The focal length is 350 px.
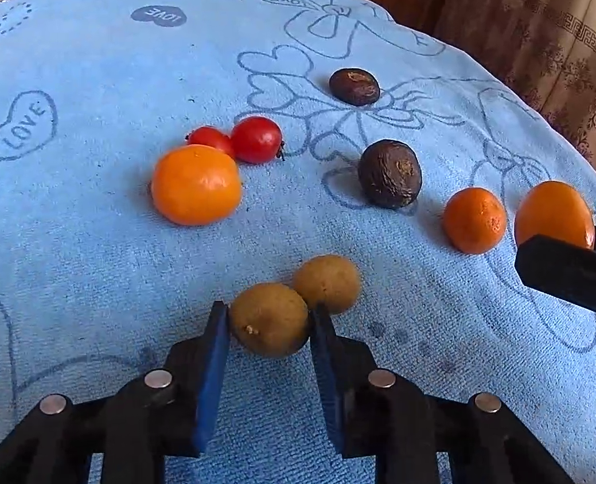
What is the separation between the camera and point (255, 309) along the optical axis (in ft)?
0.38

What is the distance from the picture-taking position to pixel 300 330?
117 millimetres

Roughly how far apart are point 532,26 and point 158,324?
121.9 cm

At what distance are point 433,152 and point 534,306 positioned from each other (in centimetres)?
13.7

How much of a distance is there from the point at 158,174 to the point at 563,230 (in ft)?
0.53

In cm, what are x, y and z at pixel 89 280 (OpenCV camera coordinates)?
(-8.7, 1.7, 13.0)

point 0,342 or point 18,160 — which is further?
point 18,160

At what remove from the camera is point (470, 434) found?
2.57 inches

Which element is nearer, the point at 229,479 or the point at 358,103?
the point at 229,479

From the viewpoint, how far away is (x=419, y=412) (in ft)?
0.23

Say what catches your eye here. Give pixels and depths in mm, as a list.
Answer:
- longan (269,320): 114 mm

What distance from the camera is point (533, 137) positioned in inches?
11.65

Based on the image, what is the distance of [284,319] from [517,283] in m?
0.16

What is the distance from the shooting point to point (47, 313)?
11.5cm

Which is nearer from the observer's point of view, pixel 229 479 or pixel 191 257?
pixel 229 479

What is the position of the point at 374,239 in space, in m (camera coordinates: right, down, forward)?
(0.040, -0.001, 0.181)

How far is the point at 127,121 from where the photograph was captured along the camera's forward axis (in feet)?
0.65

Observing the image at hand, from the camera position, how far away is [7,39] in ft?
0.79
